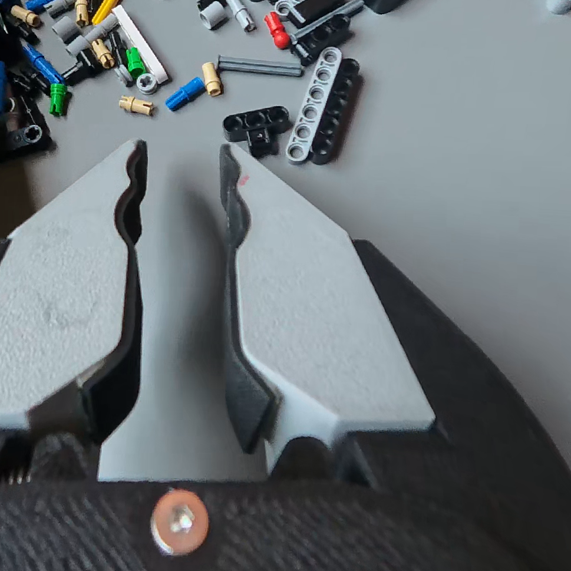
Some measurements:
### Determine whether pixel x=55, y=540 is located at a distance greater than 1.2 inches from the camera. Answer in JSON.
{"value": true}

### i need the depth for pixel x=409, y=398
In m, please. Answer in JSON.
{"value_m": 0.075}

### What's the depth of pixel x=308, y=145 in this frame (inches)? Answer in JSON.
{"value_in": 6.4}

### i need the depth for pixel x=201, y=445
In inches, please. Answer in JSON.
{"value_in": 6.0}

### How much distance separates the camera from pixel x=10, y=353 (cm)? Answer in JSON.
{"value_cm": 6.8}

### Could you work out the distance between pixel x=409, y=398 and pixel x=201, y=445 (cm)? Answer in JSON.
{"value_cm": 9.5}

